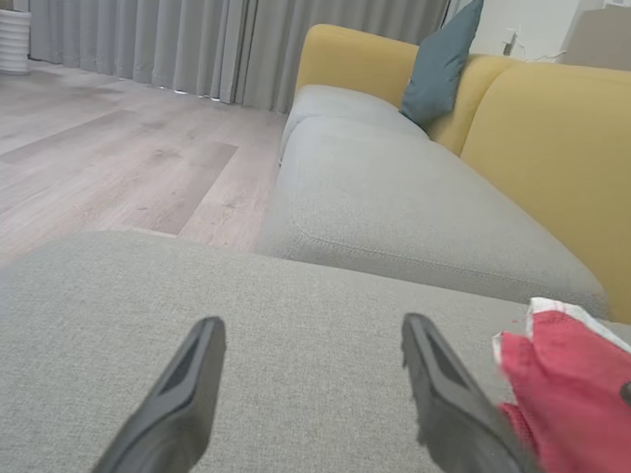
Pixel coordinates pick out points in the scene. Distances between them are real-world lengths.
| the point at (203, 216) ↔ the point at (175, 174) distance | 42cm. |
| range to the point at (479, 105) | 166cm. |
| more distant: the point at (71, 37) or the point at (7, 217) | The point at (71, 37). |
